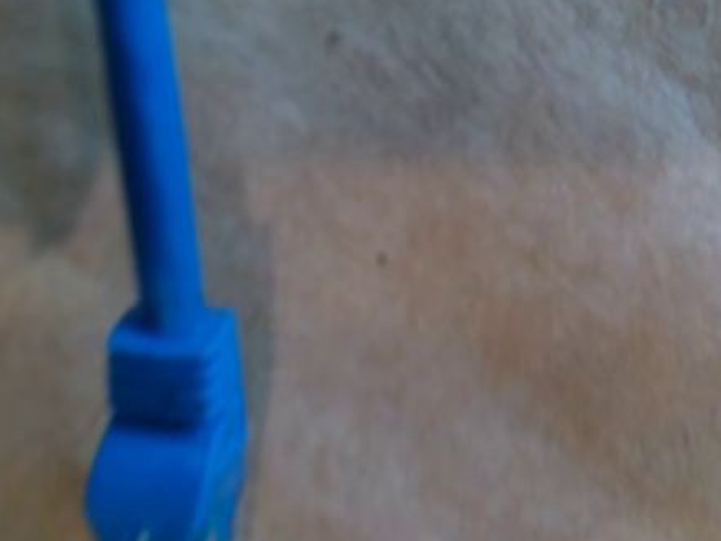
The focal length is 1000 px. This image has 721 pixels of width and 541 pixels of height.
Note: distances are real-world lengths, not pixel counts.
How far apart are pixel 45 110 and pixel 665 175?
6.6 centimetres

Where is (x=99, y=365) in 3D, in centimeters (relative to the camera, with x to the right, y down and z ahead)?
(-2.9, 1.1, 11.4)

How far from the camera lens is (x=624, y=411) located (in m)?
0.12

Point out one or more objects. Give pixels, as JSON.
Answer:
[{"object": "cable", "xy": [150, 216]}]

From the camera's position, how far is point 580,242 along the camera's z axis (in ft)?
0.36

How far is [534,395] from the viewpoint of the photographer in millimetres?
117

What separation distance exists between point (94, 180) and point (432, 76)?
3.7 centimetres

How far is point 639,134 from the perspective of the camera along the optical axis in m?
0.11

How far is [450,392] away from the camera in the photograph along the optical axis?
4.59 inches

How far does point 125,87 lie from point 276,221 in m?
0.02

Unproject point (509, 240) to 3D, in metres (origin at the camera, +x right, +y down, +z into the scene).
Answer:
(0.017, -0.003, 0.111)

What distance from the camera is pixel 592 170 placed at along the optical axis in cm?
10.8

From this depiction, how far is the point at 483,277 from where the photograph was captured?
112 mm

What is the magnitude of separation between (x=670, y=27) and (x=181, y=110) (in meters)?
0.05

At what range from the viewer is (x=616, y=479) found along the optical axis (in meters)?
0.12
